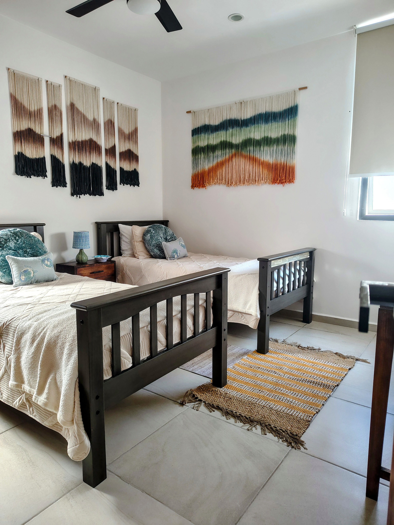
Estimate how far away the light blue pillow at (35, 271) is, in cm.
252.8
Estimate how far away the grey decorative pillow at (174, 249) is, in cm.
399.0
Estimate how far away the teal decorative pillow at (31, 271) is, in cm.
252.8
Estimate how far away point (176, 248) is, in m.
3.940
